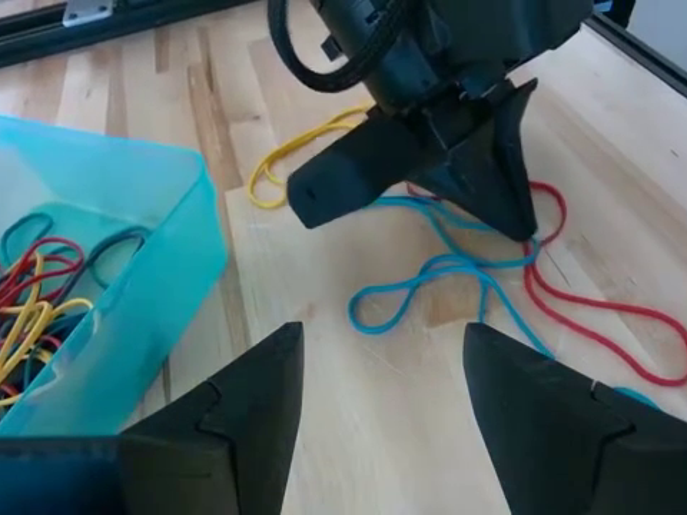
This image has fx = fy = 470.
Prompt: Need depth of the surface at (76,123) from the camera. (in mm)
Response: I'd say 387 mm.

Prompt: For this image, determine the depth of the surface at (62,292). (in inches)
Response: Maybe 10.3 in.

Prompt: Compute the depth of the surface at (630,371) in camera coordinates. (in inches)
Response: It's roughly 8.1 in from the lens.

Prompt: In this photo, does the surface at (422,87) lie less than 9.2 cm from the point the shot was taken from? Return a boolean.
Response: False

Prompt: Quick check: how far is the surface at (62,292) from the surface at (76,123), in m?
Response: The distance is about 0.193 m.

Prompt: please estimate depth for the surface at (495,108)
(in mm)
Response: Maybe 228 mm.

